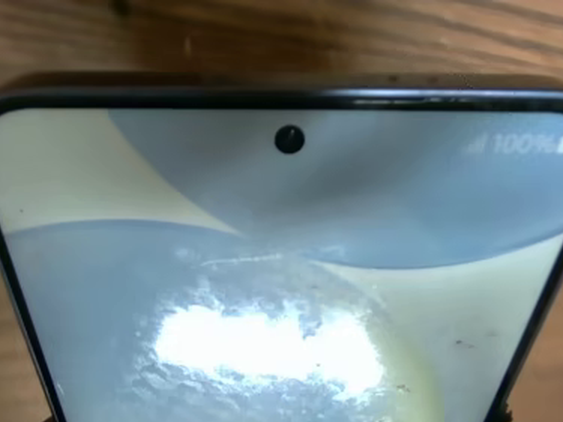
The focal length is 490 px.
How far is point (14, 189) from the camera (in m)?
0.060
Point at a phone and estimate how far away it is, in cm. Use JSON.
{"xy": [284, 242], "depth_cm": 6.5}
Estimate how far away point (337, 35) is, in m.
0.111
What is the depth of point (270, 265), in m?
0.067
